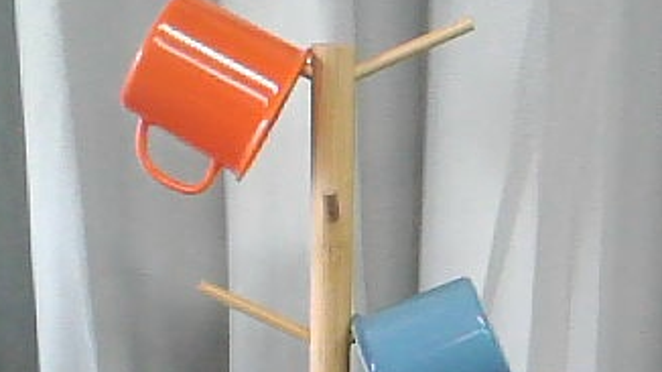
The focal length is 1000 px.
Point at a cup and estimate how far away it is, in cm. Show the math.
Pixel: (212, 80)
Edges: (133, 65), (267, 133)
Apparent size = sqrt((267 - 133)**2 + (133 - 65)**2) = 150 px
Actual size ~ 6.6 cm
Distance = focal length * actual size / apparent size = 1000 * 6.6 / 150 = 44.0 cm
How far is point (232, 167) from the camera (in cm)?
48.4
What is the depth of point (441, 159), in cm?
64.7
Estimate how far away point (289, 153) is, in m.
0.639
